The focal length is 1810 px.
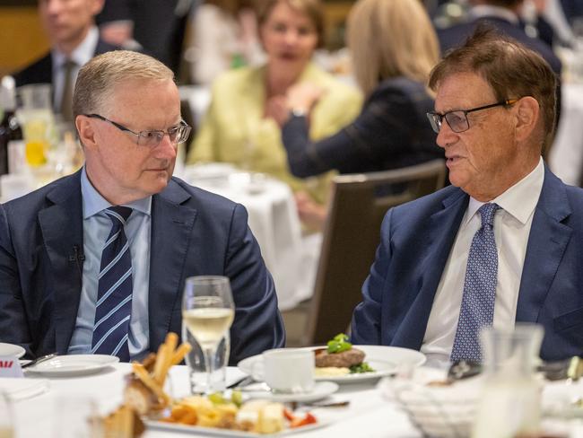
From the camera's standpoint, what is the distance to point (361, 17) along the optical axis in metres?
7.98

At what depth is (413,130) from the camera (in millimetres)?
7597

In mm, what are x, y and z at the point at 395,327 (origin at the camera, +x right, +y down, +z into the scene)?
(247, 257, 4314)

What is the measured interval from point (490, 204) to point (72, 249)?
100cm

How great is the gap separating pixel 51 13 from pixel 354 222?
12.0ft

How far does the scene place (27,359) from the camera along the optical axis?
4.21m

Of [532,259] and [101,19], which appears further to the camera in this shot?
[101,19]

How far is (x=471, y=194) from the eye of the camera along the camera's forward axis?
422 centimetres

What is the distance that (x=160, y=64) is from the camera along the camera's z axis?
14.2 ft

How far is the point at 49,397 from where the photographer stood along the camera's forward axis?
10.9 feet

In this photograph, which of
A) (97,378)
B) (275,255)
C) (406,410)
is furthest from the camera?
(275,255)

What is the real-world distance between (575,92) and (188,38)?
7.68m

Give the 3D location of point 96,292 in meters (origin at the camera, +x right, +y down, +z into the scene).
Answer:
(-0.47, 0.17, 4.32)

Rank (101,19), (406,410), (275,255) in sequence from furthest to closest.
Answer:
(101,19) > (275,255) > (406,410)

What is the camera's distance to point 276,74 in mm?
9714

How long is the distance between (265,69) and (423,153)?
2.36 meters

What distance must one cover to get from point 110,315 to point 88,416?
1852mm

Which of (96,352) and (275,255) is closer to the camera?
(96,352)

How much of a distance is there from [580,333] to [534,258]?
0.21m

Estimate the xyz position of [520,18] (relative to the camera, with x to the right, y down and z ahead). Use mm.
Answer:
(1312, -1147, 10366)

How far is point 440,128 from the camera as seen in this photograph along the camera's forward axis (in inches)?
166

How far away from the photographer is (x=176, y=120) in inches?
170

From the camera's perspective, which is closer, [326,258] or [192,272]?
[192,272]
